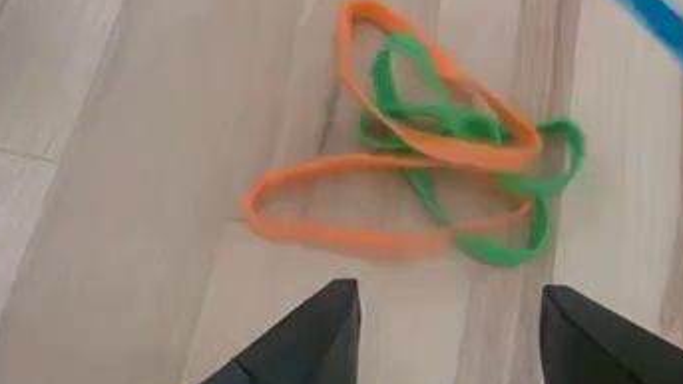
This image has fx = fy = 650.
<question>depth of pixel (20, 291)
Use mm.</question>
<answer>169</answer>
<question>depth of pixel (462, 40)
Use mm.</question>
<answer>203</answer>
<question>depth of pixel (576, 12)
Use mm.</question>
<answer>210</answer>
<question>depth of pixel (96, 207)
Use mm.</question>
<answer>177</answer>
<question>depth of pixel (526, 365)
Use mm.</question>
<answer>173</answer>
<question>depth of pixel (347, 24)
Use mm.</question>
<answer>198</answer>
